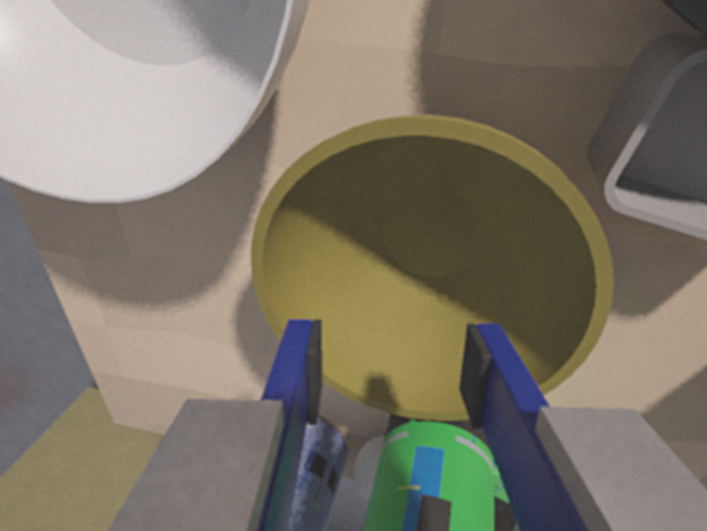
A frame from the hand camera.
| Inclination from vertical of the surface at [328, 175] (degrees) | 31 |
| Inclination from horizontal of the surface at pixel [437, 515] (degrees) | 90 |
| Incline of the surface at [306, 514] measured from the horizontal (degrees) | 90 |
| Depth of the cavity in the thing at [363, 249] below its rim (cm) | 5.1 |
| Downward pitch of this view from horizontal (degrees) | 55 |
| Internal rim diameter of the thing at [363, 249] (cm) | 11.8 |
